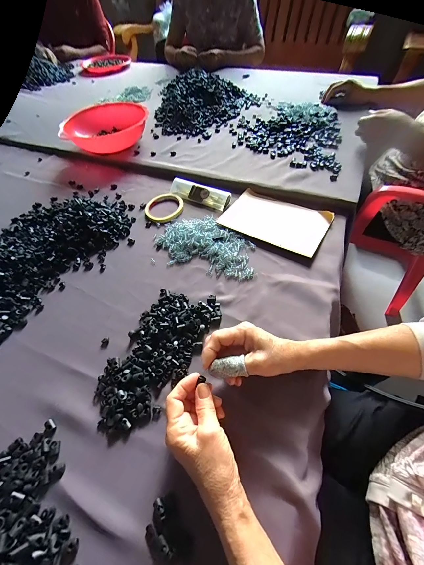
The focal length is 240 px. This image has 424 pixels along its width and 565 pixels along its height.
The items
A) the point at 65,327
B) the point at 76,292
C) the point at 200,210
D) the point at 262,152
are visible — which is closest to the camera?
the point at 65,327

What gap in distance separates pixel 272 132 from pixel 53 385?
82.4cm

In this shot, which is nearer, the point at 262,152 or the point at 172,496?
the point at 172,496

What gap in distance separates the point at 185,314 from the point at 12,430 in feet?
0.892

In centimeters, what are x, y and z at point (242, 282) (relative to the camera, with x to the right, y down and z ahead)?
(5.5, 0.0, 43.7)

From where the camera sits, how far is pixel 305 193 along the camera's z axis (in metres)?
0.551

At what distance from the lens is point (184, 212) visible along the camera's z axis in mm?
572

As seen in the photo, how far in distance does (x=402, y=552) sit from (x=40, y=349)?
1.683 ft

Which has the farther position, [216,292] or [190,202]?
[190,202]

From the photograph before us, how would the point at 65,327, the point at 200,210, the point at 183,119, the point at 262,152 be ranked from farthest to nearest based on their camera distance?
1. the point at 183,119
2. the point at 262,152
3. the point at 200,210
4. the point at 65,327

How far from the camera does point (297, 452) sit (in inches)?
11.06

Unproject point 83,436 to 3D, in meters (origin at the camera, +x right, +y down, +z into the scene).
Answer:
(-0.163, 0.197, 0.309)

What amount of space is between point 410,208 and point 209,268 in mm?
591

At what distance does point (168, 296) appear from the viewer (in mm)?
419

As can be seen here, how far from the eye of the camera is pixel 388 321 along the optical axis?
0.987m

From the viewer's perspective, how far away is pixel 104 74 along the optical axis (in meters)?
1.324

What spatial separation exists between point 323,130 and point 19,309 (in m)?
0.883

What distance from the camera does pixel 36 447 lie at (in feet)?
0.987

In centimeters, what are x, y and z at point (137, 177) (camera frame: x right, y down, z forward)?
(-20.9, -29.3, 68.0)

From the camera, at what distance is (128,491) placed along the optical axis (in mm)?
273

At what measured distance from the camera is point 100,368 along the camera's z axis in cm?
35.7

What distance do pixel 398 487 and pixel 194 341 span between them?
0.931 ft

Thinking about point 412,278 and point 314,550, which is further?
point 412,278
